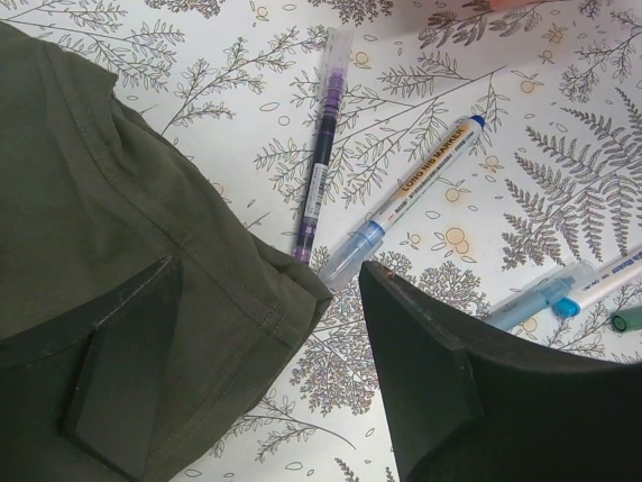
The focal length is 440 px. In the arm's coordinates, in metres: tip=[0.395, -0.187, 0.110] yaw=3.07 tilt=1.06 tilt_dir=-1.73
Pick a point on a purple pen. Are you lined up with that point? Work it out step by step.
Purple pen: pixel (339, 44)
Going straight down, the gripper lands at: (254, 276)
Gap right in the picture ~ 0.049 m
Gap up in the picture ~ 0.133 m
Picture right, in the arm's axes = (cos(yaw), sin(yaw)) = (cos(3.07), sin(3.07)) = (-0.997, 0.072)
Picture up, in the arm's axes = (-sin(yaw), cos(yaw)) = (-0.072, -0.997)
Move = gap right * picture right + gap up * picture up = 0.049 * (-0.997, 0.072) + 0.133 * (-0.072, -0.997) = (-0.058, -0.129) m
New position = tip + move = (0.395, -0.187) + (-0.058, -0.129) = (0.337, -0.316) m
Length of the move = sqrt((-0.058)**2 + (-0.129)**2) = 0.141 m
Lined up (within 0.02 m)? 0.141 >= 0.02, so no
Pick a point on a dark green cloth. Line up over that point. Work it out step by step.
Dark green cloth: pixel (54, 192)
Going straight down, the gripper lands at: (254, 276)
Gap right in the picture ~ -0.093 m
Gap up in the picture ~ 0.037 m
Picture right, in the arm's axes = (cos(yaw), sin(yaw)) = (cos(3.07), sin(3.07)) = (-0.997, 0.072)
Picture up, in the arm's axes = (-sin(yaw), cos(yaw)) = (-0.072, -0.997)
Move = gap right * picture right + gap up * picture up = -0.093 * (-0.997, 0.072) + 0.037 * (-0.072, -0.997) = (0.090, -0.044) m
New position = tip + move = (0.395, -0.187) + (0.090, -0.044) = (0.485, -0.231) m
Length of the move = sqrt(0.090**2 + (-0.044)**2) = 0.100 m
Already lined up (within 0.02 m)? 0.100 >= 0.02, so no
